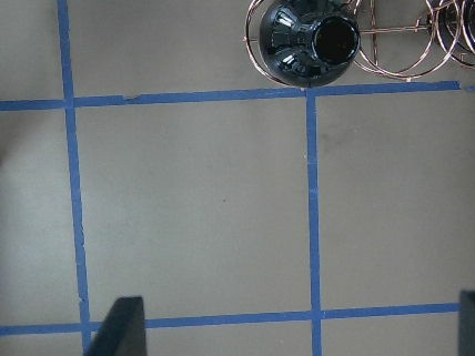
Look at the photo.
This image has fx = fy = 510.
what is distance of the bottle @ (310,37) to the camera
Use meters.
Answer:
0.272 m.
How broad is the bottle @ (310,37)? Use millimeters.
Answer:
70 mm.
